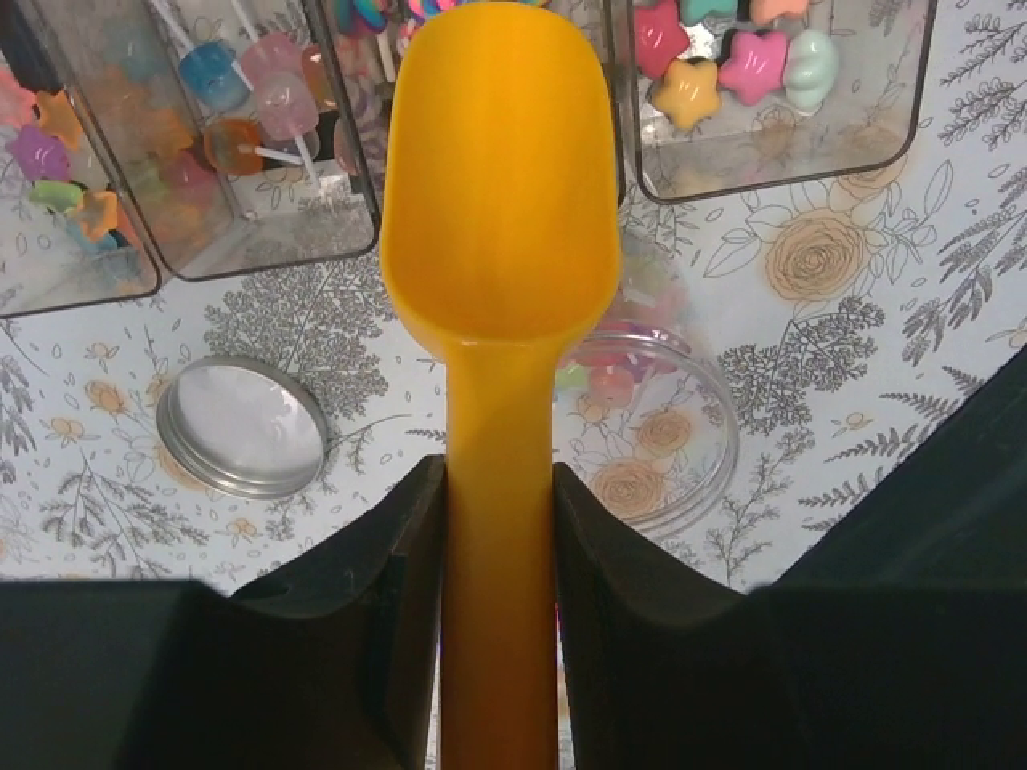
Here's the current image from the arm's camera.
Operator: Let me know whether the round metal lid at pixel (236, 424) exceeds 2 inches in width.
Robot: yes
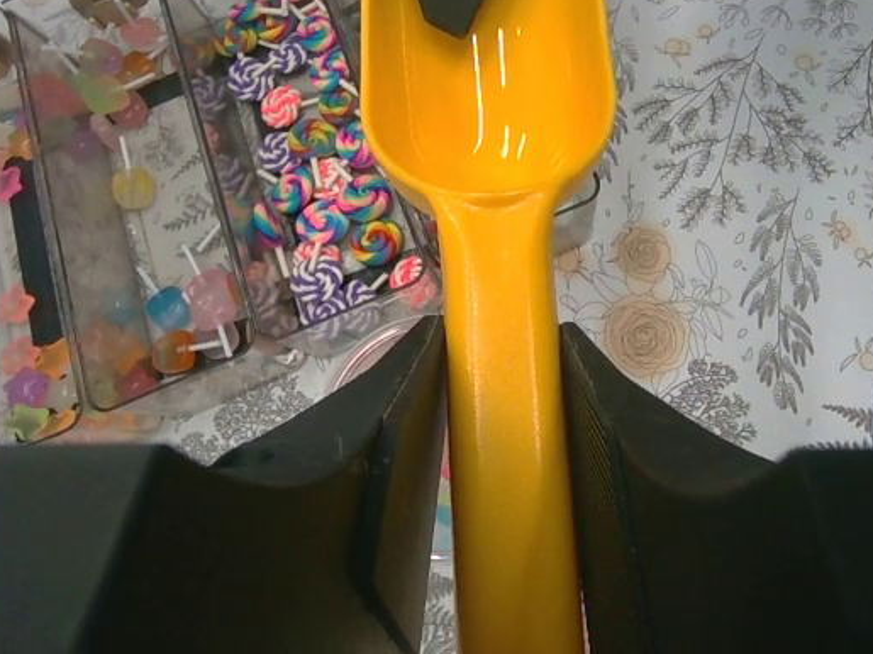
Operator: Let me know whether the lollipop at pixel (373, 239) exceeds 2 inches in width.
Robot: no
